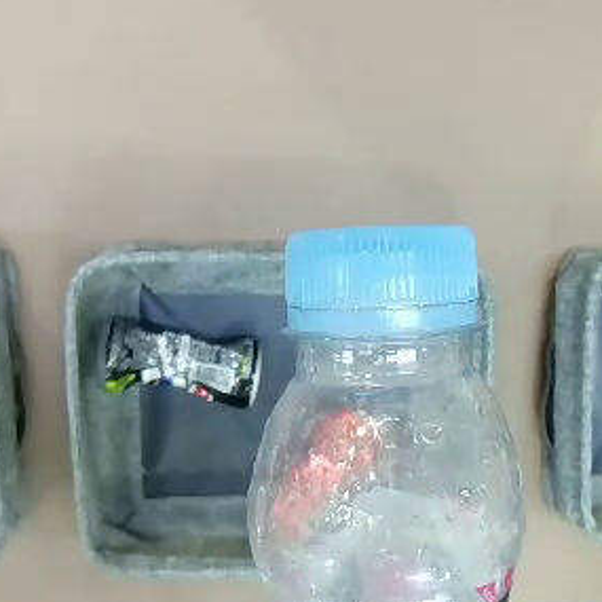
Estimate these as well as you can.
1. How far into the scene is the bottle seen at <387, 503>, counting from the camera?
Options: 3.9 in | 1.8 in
3.9 in
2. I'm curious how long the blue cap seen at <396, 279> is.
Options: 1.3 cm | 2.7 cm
2.7 cm
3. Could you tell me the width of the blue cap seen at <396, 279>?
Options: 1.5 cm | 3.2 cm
1.5 cm
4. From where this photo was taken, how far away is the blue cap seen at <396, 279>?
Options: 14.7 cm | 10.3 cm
10.3 cm
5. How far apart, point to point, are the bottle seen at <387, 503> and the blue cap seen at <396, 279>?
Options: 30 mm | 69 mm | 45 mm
30 mm
